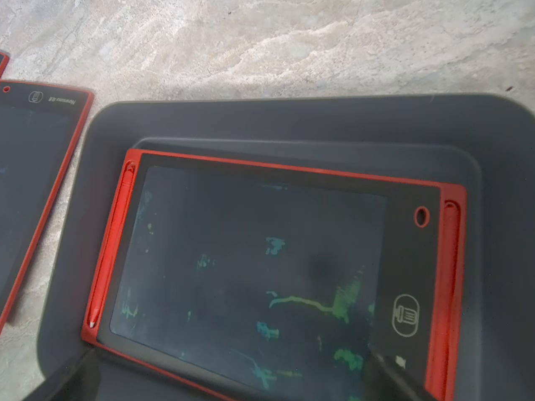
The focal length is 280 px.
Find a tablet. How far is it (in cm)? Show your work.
Location: (266, 268)
Opposite edges: (92, 281), (459, 325)
Size in the image = √((459 - 92)² + (325 - 281)²) = 370 px
Physical size ≈ 23.7 cm
Depth = focal length · physical size / size in the image = 280 · 23.7 / 370 = 17.9 cm
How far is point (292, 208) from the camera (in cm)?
18.0
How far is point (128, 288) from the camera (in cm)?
20.4
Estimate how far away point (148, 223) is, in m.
0.210
